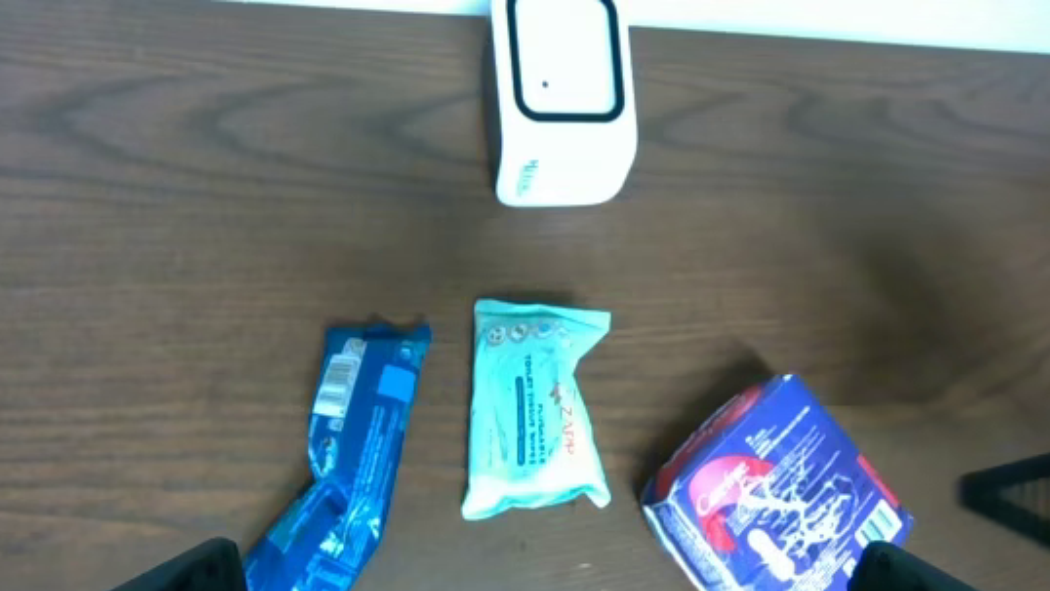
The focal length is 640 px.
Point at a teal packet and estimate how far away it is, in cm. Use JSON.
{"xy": [535, 467], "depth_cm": 34.2}
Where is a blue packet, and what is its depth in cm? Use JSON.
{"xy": [315, 549], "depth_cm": 30.8}
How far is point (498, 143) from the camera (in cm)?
40.1
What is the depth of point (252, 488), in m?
0.340
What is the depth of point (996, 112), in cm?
59.3
